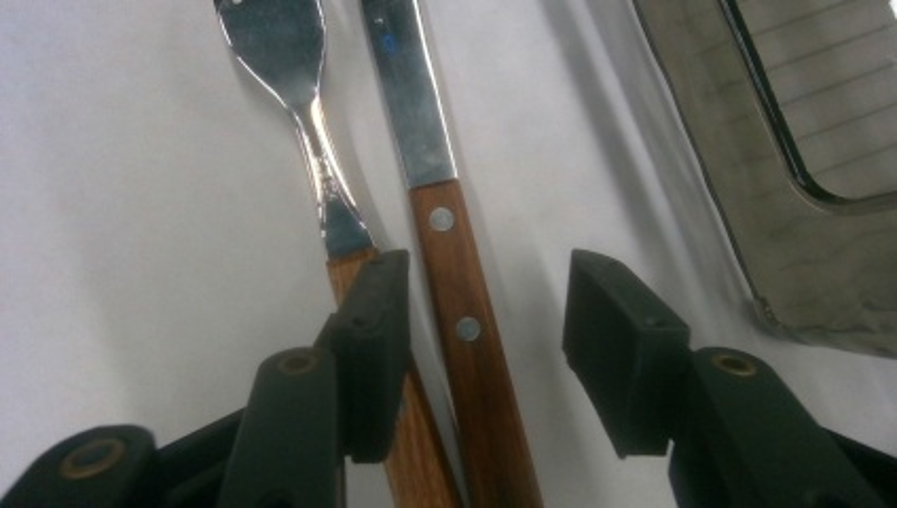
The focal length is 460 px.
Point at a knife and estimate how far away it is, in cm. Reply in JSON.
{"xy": [502, 485], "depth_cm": 10.9}
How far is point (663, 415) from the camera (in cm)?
7.1
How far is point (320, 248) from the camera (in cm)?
12.1
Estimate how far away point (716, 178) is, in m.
0.118
